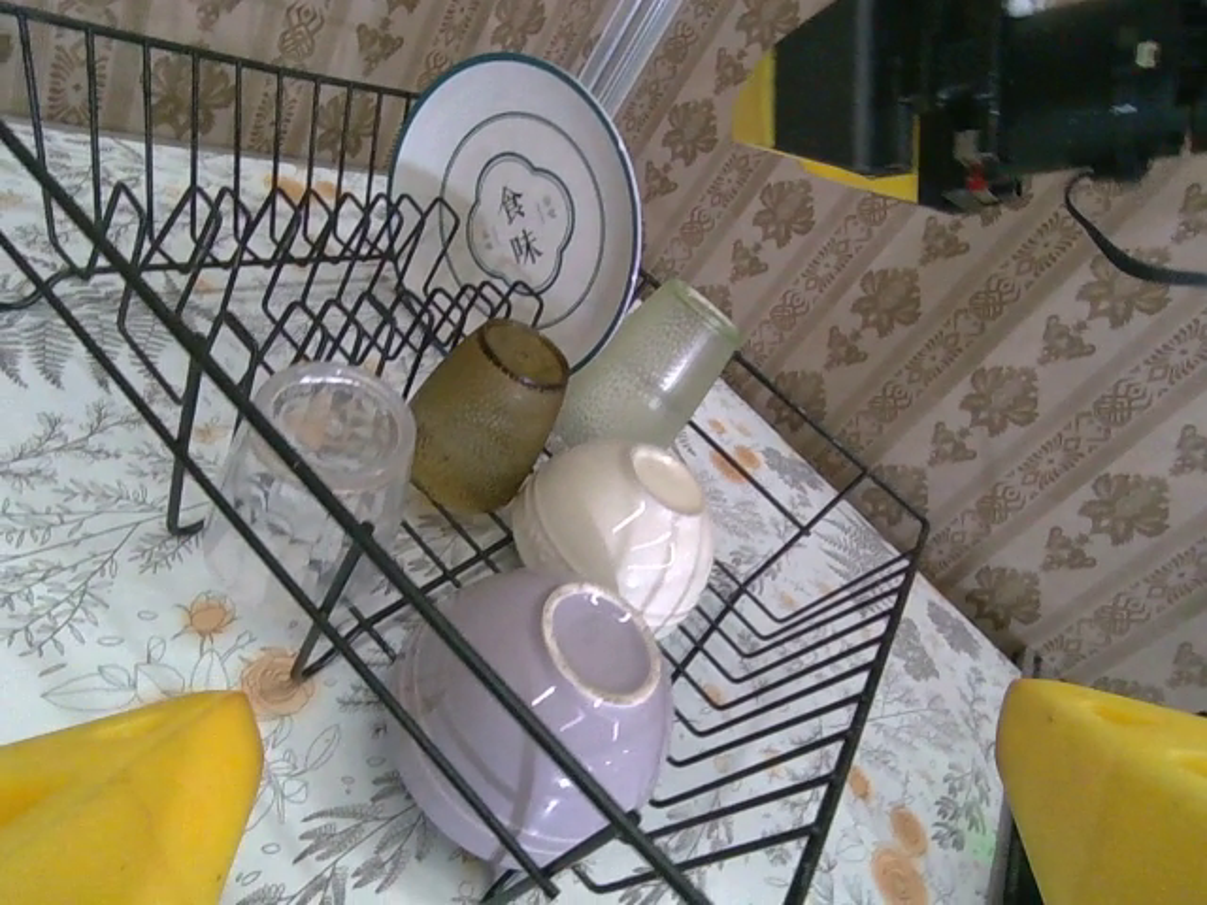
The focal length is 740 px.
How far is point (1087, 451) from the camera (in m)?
0.656
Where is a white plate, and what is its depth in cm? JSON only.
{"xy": [504, 140], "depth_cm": 45.5}
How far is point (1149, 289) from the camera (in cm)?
61.0
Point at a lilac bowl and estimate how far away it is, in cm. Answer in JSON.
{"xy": [559, 640], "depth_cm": 25.8}
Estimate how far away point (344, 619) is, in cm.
32.0
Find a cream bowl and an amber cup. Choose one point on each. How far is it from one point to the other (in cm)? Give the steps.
Cream bowl: pixel (613, 513), depth: about 35.1 cm
Amber cup: pixel (487, 406), depth: about 33.9 cm
Offset in the image plane: about 7.7 cm
Depth offset = 35.1 - 33.9 = 1.2 cm
Straight-line distance = sqrt(offset in the image plane^2 + depth offset^2) = sqrt(7.7^2 + 1.2^2) = 7.8 cm
